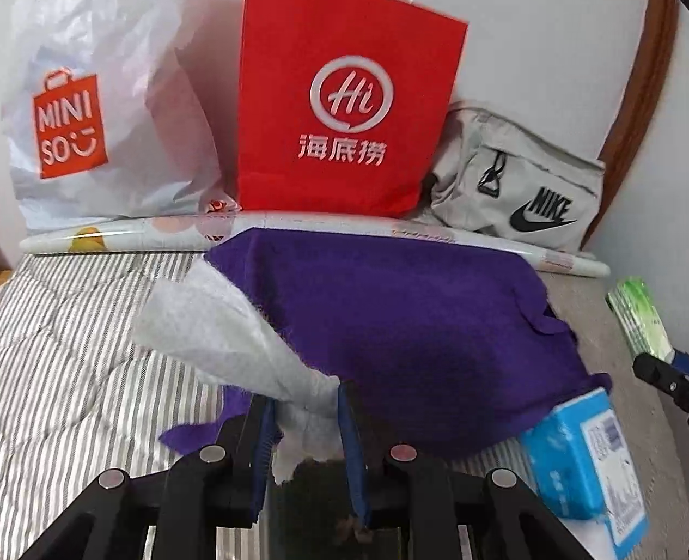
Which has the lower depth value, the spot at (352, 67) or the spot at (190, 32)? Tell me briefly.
I'd say the spot at (190, 32).
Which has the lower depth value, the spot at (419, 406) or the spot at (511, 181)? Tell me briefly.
I'd say the spot at (419, 406).
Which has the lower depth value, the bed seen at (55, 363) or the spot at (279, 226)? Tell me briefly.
I'd say the bed seen at (55, 363).
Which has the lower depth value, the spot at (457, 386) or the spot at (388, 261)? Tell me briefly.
I'd say the spot at (457, 386).
